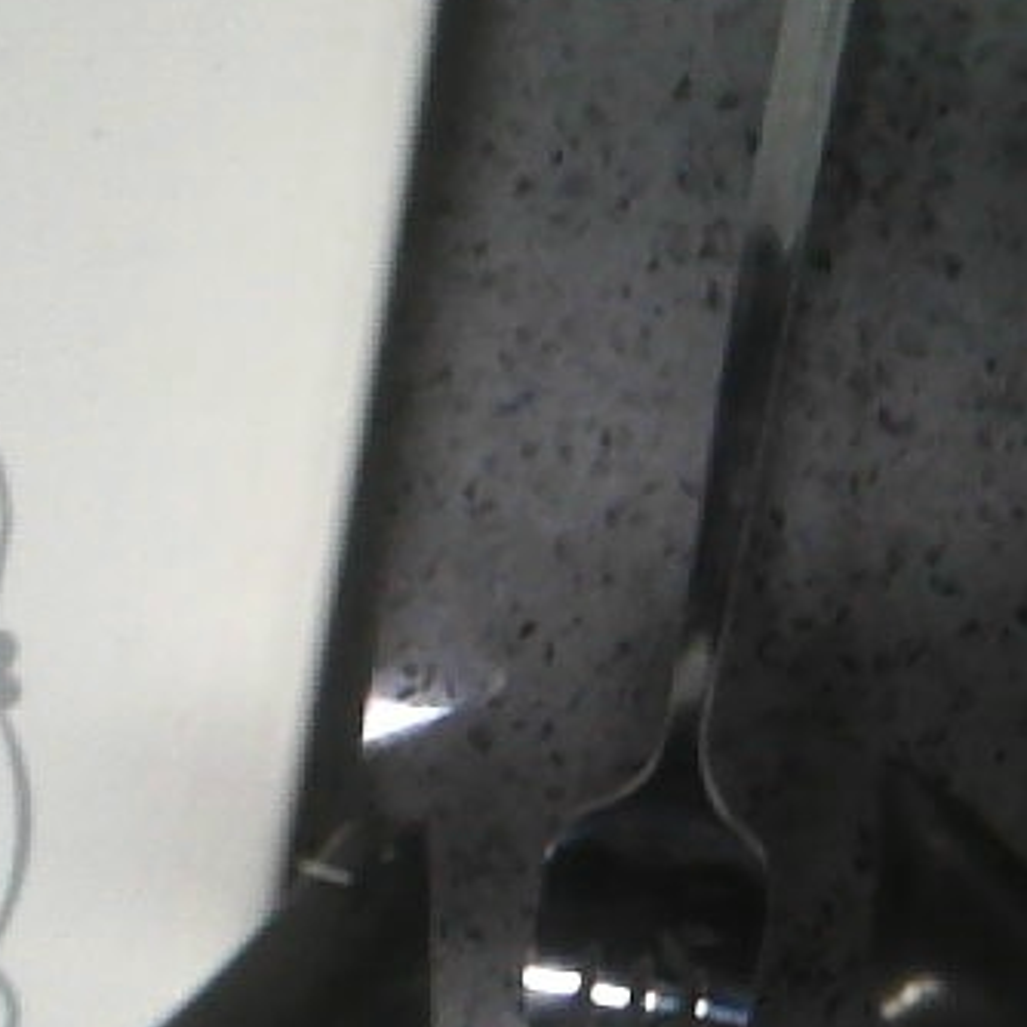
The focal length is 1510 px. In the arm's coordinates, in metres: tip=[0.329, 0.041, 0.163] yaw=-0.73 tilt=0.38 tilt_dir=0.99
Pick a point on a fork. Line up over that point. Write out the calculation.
Fork: pixel (644, 960)
Going straight down, the gripper lands at: (690, 814)
Offset right in the picture ≈ -0.006 m
Offset up in the picture ≈ -0.016 m
Picture right, in the arm's axes = (cos(yaw), sin(yaw)) = (cos(-0.73), sin(-0.73)) = (0.745, -0.667)
Picture up, in the arm's axes = (-sin(yaw), cos(yaw)) = (0.667, 0.745)
Move = offset right * picture right + offset up * picture up = -0.006 * (0.745, -0.667) + (-0.016) * (0.667, 0.745) = (-0.015, -0.008) m
New position = tip + move = (0.329, 0.041) + (-0.015, -0.008) = (0.314, 0.033) m
Distance to move = sqrt((-0.015)^2 + (-0.008)^2) = 0.017 m
Lined up before the move (within 0.02 m)? 0.017 < 0.02, so yes
